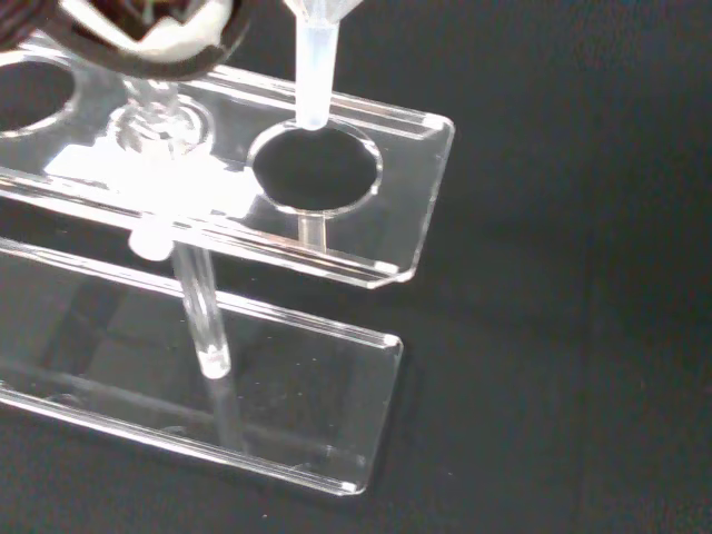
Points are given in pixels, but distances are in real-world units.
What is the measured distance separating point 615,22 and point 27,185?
54.7 centimetres

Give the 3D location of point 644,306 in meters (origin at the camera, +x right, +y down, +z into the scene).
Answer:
(0.180, 0.024, 0.432)

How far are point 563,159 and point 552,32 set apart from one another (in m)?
0.154

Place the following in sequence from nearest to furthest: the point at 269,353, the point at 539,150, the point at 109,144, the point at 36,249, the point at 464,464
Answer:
the point at 109,144 < the point at 464,464 < the point at 269,353 < the point at 36,249 < the point at 539,150

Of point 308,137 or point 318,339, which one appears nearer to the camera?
point 308,137

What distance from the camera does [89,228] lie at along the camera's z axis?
440 mm

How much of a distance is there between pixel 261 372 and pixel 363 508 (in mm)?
94

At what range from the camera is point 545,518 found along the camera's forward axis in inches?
13.83

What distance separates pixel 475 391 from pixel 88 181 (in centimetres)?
24.7

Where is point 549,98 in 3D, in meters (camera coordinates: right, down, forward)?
(0.151, -0.135, 0.544)

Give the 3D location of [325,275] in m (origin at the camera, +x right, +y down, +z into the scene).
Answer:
(-0.011, 0.002, 0.218)

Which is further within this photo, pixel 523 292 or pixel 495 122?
pixel 495 122

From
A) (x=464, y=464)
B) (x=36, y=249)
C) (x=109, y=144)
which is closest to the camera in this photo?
(x=109, y=144)

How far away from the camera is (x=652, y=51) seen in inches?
23.19

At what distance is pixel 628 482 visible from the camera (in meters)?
0.365

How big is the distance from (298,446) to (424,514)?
0.074 m

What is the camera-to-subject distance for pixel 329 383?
1.265 ft

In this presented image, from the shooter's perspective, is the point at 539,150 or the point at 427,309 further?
the point at 539,150

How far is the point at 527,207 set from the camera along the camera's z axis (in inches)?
18.69

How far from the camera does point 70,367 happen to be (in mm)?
382

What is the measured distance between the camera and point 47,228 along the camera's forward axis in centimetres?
43.7

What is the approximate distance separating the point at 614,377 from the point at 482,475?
0.341 feet

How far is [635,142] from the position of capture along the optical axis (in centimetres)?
52.1
